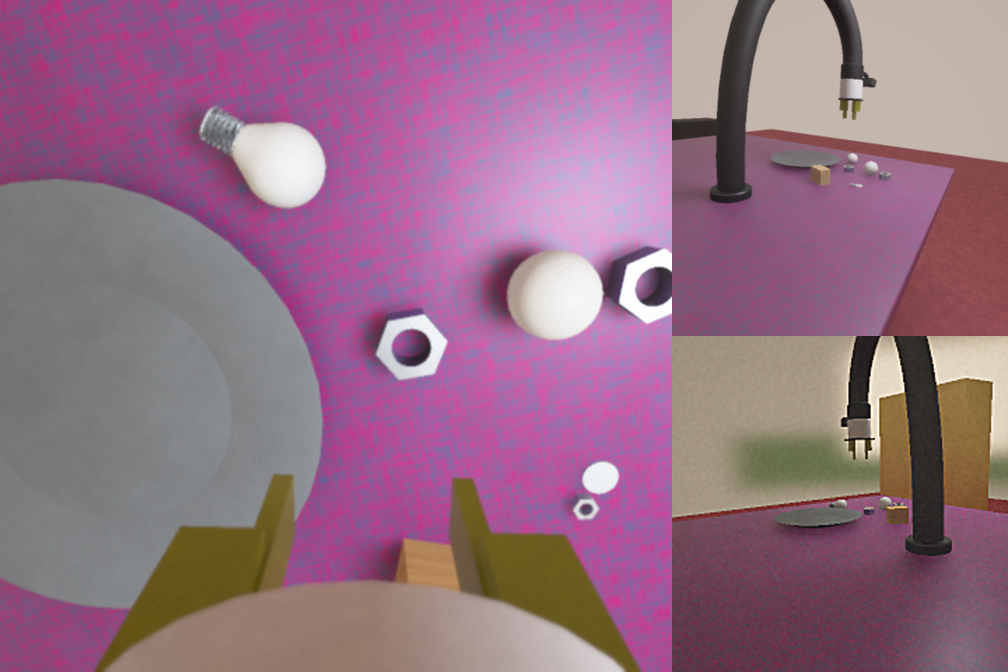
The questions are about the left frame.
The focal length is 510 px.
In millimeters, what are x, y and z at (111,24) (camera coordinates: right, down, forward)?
(-104, -146, 247)

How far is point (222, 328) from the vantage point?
275mm

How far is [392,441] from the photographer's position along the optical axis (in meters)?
0.296

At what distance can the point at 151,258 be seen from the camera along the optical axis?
0.265 meters

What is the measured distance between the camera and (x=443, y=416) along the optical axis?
0.950 feet

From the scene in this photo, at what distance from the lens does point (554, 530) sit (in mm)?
305

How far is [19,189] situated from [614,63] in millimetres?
288

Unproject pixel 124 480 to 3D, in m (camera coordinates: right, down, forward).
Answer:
(-0.123, 0.085, 0.309)

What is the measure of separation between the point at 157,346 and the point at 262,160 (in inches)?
4.75

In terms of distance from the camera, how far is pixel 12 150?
0.874 ft

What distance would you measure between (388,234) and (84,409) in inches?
7.68

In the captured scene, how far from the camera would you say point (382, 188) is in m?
0.258

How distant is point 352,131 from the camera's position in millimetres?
252

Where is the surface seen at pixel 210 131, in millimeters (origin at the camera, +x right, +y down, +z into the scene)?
(-56, -91, 234)

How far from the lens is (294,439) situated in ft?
0.928

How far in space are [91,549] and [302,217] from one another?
9.19 inches
